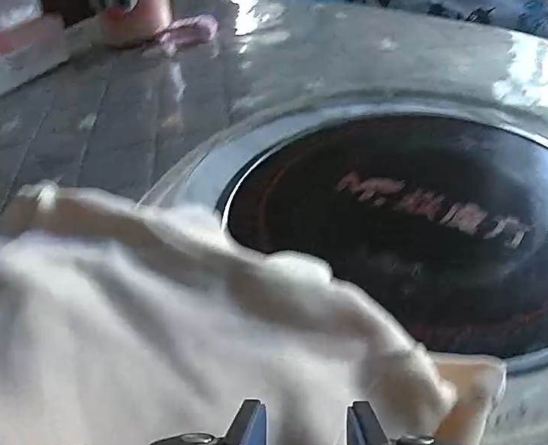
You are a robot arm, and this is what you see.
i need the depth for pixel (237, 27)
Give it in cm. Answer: Pixel (237, 27) sits about 60.7 centimetres away.
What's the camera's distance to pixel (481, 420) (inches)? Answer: It's roughly 6.5 inches from the lens.
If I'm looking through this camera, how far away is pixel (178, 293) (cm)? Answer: The camera is 23.7 centimetres from pixel (178, 293).
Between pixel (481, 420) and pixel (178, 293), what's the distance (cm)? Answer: About 13.4 centimetres.
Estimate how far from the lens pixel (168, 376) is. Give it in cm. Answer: It's about 20.2 centimetres away.
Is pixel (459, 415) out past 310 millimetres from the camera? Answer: no
